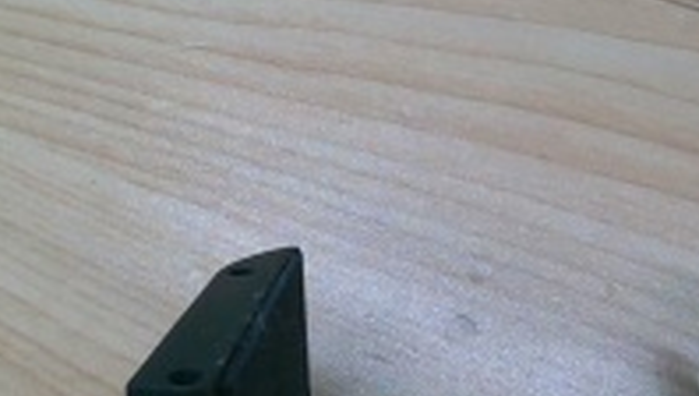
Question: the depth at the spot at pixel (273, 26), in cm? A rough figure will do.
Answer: 15 cm

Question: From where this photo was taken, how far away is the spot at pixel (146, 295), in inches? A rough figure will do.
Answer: 5 in

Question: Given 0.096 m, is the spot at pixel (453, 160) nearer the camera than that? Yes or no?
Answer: no

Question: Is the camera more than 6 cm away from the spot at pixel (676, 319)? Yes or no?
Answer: yes

